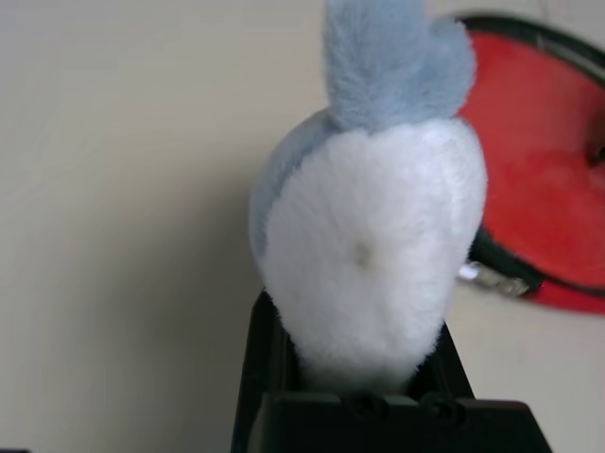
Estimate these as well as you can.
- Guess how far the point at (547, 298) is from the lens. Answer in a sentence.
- The picture puts the point at (547, 298) at a depth of 0.188 meters.
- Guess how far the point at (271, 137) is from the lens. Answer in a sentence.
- The picture puts the point at (271, 137) at a depth of 0.200 meters.
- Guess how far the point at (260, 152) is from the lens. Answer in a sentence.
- The picture puts the point at (260, 152) at a depth of 0.196 meters.
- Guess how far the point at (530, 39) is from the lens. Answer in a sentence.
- The picture puts the point at (530, 39) at a depth of 0.240 meters.
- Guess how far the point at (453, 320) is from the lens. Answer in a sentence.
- The picture puts the point at (453, 320) at a depth of 0.187 meters.
